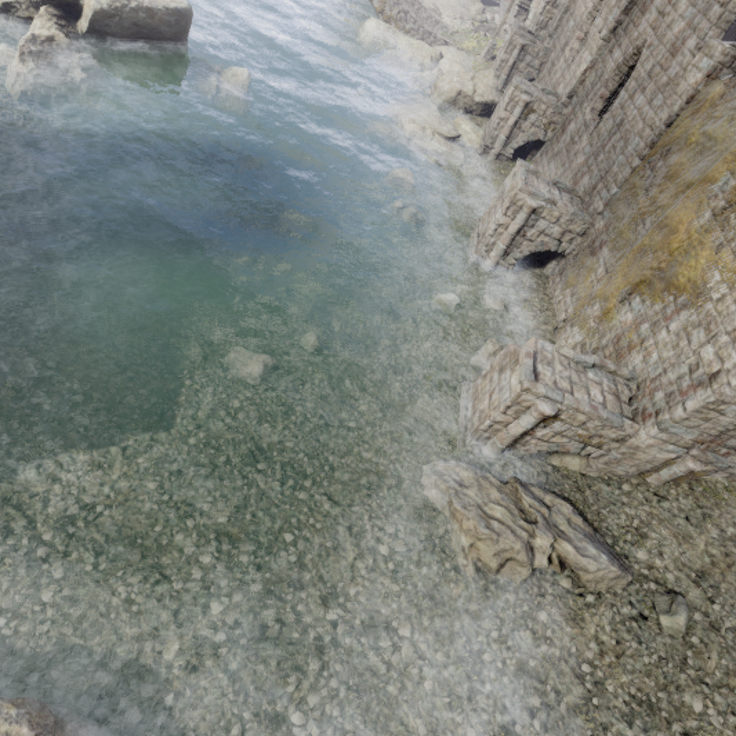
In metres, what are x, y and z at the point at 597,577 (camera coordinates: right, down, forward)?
(5.33, 4.88, 9.78)

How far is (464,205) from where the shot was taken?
2179 cm

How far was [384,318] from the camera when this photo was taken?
15.8m

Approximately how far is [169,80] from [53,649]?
23711 millimetres

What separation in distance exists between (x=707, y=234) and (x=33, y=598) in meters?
17.0

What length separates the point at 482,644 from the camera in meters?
9.11

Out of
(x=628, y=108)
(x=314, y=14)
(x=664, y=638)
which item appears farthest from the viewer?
(x=314, y=14)

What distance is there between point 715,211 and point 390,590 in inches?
483

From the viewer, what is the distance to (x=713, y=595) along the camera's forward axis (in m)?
9.98

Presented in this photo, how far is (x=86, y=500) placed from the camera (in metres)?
9.38

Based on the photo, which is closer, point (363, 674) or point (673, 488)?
point (363, 674)

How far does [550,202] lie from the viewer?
54.1 ft

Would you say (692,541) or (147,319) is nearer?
(692,541)

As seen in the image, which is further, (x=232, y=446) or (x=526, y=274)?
(x=526, y=274)

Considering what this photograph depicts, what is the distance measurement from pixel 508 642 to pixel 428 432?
552 cm

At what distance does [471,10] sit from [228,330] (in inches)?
1725

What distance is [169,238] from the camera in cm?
1582

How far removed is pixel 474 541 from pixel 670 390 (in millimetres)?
5970

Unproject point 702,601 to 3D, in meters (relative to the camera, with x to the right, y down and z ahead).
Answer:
(7.97, 5.57, 9.90)

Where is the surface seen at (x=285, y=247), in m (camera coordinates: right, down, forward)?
(-3.10, -4.52, 17.25)

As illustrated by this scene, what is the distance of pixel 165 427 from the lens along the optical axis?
1100cm

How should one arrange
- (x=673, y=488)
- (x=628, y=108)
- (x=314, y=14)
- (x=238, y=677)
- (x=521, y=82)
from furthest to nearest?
(x=314, y=14) > (x=521, y=82) > (x=628, y=108) > (x=673, y=488) > (x=238, y=677)

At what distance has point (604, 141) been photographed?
1805 cm
